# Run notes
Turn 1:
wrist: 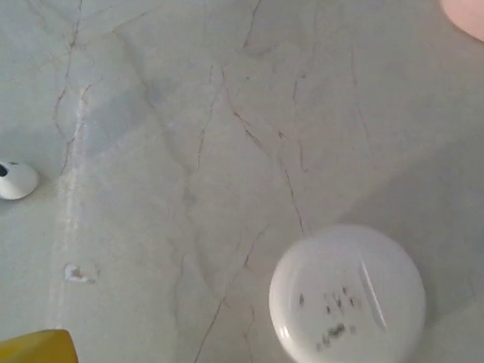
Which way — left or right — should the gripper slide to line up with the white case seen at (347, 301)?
right
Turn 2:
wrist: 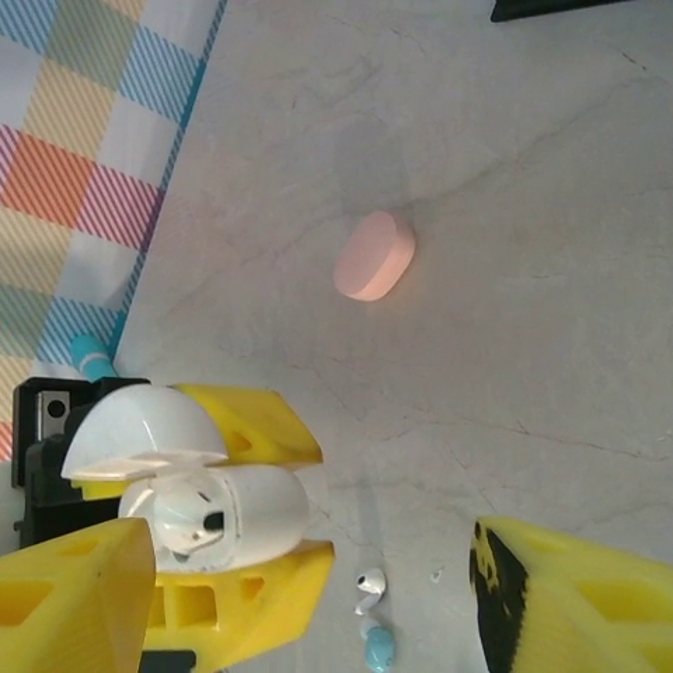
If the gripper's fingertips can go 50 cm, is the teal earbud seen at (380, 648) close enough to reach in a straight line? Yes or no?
yes
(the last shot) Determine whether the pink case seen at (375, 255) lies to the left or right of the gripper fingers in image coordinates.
right
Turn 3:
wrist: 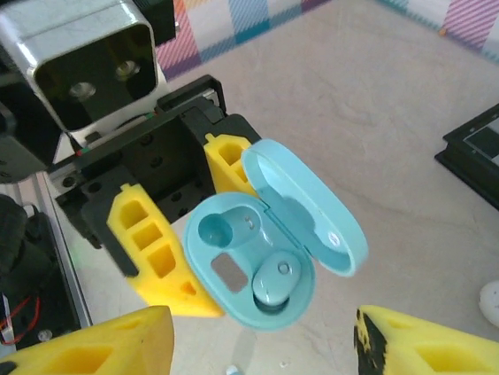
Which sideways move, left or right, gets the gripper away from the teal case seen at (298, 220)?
left
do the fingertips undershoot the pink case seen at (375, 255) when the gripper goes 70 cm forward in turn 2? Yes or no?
no
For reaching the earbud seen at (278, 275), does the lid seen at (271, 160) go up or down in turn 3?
down
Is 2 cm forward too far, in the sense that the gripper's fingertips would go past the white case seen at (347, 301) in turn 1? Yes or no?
no
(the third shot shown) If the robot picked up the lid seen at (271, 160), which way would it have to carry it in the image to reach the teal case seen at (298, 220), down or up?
down
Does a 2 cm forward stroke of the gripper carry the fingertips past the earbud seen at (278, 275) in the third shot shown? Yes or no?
no
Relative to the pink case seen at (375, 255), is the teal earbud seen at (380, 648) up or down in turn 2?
down
